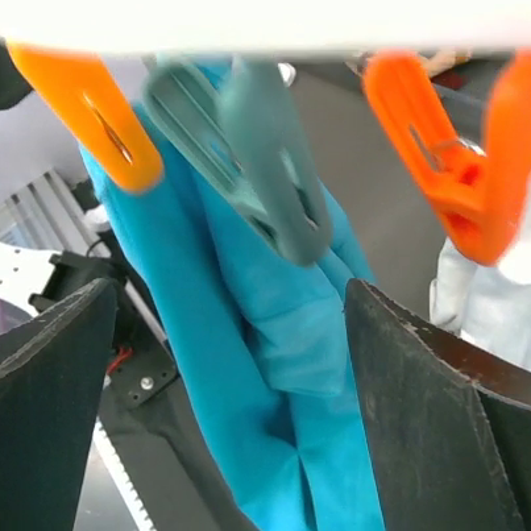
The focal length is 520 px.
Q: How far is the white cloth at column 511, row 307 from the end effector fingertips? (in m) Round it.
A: 0.29
